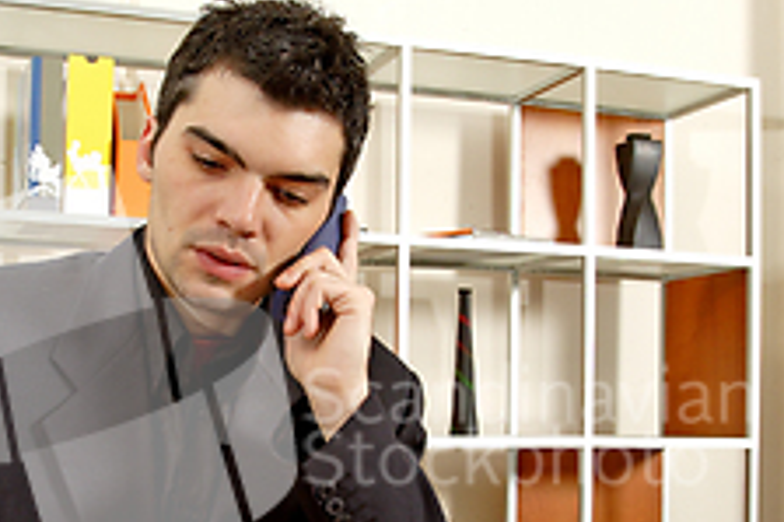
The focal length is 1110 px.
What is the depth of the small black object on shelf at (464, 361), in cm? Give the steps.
Edges: (464, 286), (464, 435)
Real size ≈ 33.9 cm
Apparent size = 435 - 286 = 149 px
Distance from the camera = focal length × real size / apparent size = 1110 × 33.9 / 149 = 252.5 cm
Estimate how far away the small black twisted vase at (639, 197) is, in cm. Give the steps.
Edges: (639, 132), (640, 248)
Real size ≈ 27.1 cm
Apparent size = √((640 - 639)² + (248 - 132)²) = 116 px
Distance from the camera = focal length × real size / apparent size = 1110 × 27.1 / 116 = 259.3 cm
